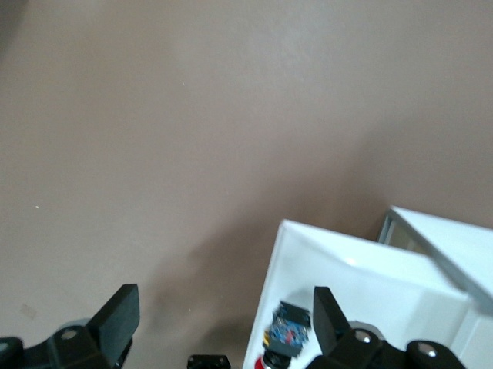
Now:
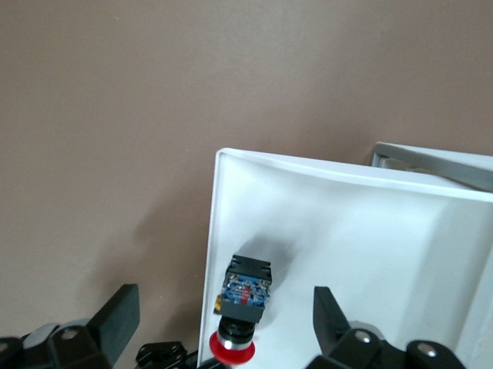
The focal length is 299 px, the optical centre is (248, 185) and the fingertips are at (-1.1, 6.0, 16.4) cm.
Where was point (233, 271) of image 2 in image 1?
[282, 316]
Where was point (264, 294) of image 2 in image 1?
[304, 337]
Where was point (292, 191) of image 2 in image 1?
[330, 262]
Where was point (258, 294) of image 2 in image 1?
[299, 337]
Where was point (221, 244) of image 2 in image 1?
[272, 292]
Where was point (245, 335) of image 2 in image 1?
[284, 366]
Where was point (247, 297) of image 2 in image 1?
[290, 338]
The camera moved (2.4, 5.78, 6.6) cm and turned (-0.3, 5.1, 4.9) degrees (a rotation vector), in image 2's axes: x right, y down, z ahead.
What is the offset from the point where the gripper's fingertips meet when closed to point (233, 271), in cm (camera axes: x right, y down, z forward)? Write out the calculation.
Same point in image 1: (282, 316)
Lens distortion: small
Corrected for the turn = (282, 316) rotated by (0.3, -5.1, -4.9) degrees = (266, 311)
Disparity in y = 311 - 271 = 40 px
Pixels from centre = 311 - 185 = 126 px
Depth = (focal length · move down - pixels from centre · move ahead) / disparity = (299 · 5.78 - 126 · 6.6) / 40 = (1728.22 - 831.6) / 40 = 896.62 / 40 = 22.4 cm
Right of the camera = (x - centre x) · depth / focal length = (233 - 248) · 22.4 / 299 = -1.1 cm
Down from the camera = (y - centre y) · depth / focal length = (271 - 185) · 22.4 / 299 = 6.4 cm
Offset = (right, down, depth) - fingertips = (-1.1, 6.4, 22.4) - (-1.1, 6.0, 16.4) = (0.0, 0.4, 6.0) cm
Would closing now pinch that exact spot? no
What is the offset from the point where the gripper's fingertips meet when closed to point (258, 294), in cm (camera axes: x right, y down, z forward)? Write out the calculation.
Same point in image 1: (299, 337)
Lens distortion: small
Corrected for the turn = (299, 337) rotated by (0.3, -5.1, -4.9) degrees = (284, 329)
Disparity in y = 329 - 294 = 35 px
Pixels from centre = 329 - 185 = 144 px
Depth = (focal length · move down - pixels from centre · move ahead) / disparity = (299 · 5.78 - 144 · 6.6) / 35 = (1728.22 - 950.4) / 35 = 777.82 / 35 = 22.2 cm
Right of the camera = (x - centre x) · depth / focal length = (258 - 248) · 22.2 / 299 = 0.7 cm
Down from the camera = (y - centre y) · depth / focal length = (294 - 185) · 22.2 / 299 = 8.1 cm
Offset = (right, down, depth) - fingertips = (0.7, 8.1, 22.2) - (-1.1, 6.0, 16.4) = (1.8, 2.1, 5.8) cm
Would closing now pinch that exact spot? no
